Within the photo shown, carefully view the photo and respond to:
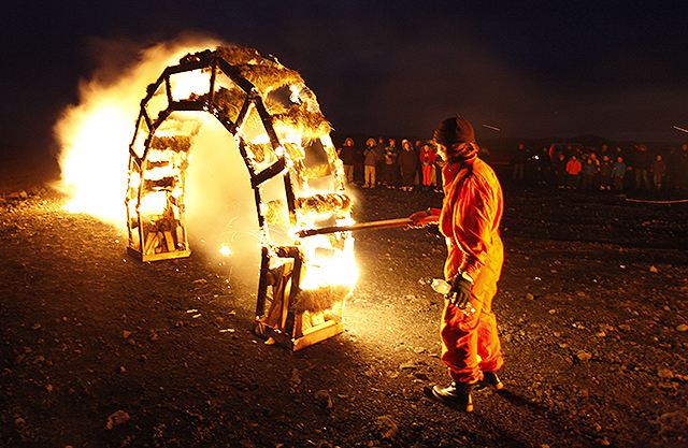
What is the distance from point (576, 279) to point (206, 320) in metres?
6.51

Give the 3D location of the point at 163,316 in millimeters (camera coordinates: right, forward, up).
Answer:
(-2506, 6012, -1287)

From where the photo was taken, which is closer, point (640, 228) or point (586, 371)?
point (586, 371)

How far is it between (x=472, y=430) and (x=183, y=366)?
3.07 m

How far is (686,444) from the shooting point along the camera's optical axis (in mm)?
3715

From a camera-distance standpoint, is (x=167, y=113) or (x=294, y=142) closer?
(x=294, y=142)

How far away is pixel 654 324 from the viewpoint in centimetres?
609

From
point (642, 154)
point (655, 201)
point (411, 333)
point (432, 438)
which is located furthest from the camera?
point (642, 154)

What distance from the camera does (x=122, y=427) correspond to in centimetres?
368

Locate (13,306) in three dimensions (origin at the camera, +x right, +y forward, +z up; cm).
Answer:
(-446, 582, -112)

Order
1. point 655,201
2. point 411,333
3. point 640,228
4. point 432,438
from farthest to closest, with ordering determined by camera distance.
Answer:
point 655,201
point 640,228
point 411,333
point 432,438

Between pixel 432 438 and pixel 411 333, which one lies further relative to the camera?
pixel 411 333

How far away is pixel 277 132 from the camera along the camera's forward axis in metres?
5.09

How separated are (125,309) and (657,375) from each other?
672 cm

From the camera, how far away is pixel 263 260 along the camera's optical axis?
17.7 ft

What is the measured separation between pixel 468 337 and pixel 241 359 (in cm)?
261

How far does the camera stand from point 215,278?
24.9ft

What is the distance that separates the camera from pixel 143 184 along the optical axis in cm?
801

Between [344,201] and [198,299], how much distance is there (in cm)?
293

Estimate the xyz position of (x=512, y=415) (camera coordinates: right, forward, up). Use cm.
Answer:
(160, 410, -182)

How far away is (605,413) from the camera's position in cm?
416

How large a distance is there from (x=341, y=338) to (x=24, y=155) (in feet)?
128

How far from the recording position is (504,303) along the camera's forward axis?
683 cm
